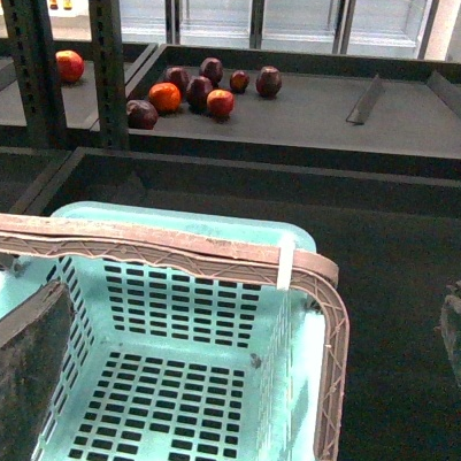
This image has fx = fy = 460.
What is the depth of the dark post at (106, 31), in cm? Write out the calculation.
Actual size ≈ 4.7 cm
Opposite edges: (92, 33), (120, 31)
Size in the image = √((120 - 92)² + (33 - 31)²) = 28 px
Depth = focal length × actual size / size in the image = 460 × 4.7 / 28 = 77.2 cm
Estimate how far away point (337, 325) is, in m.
0.264
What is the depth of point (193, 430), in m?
0.486
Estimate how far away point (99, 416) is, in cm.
49.4
